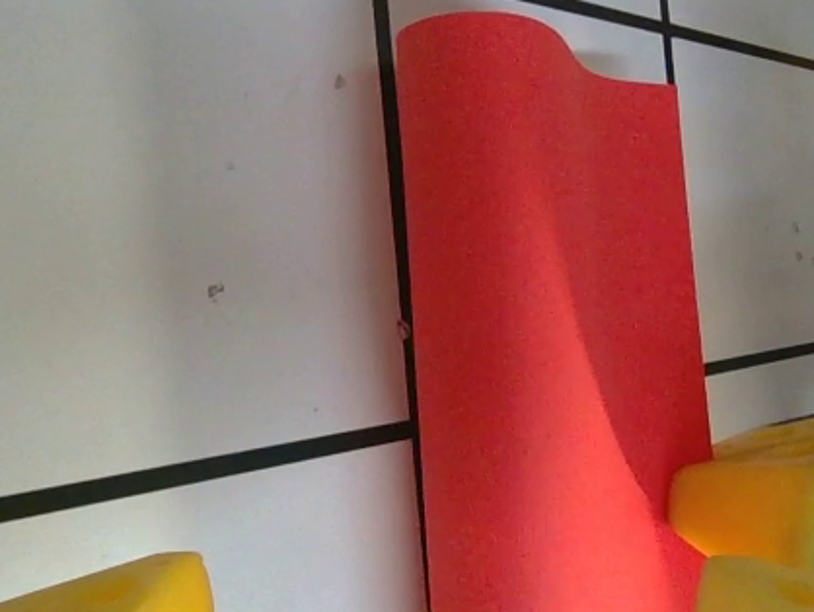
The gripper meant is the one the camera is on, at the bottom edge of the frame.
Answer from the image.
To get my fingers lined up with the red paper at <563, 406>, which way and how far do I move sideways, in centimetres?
right 2.4 centimetres
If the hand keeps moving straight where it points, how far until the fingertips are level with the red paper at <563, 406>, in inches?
about 2.6 inches
